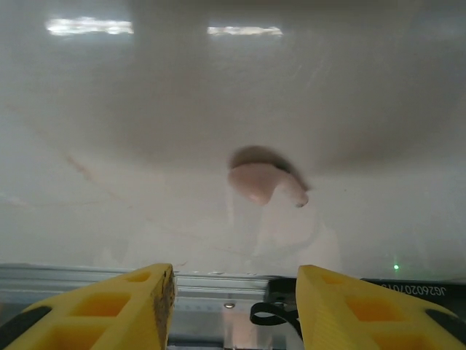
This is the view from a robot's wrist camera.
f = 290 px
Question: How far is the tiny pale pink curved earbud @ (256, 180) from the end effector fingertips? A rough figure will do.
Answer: 3 centimeters

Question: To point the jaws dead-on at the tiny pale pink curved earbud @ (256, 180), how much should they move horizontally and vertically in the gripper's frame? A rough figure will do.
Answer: 1 centimeter to the right; 3 centimeters up

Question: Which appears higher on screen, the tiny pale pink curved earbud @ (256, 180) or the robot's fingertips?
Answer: the tiny pale pink curved earbud @ (256, 180)

